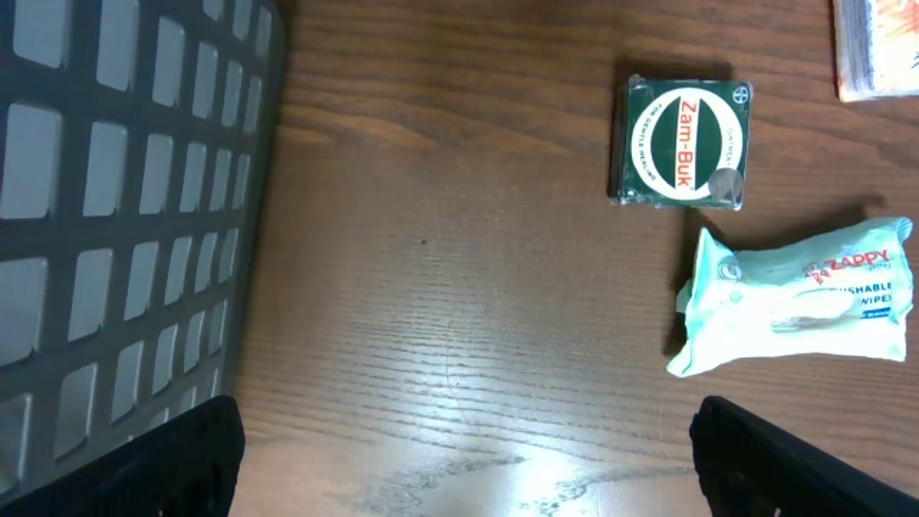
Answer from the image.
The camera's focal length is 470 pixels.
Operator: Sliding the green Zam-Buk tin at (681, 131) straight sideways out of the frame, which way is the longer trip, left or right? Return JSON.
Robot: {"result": "left"}
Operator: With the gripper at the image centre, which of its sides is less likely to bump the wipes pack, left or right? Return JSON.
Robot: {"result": "left"}
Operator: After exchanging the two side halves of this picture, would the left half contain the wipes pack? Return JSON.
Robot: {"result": "yes"}
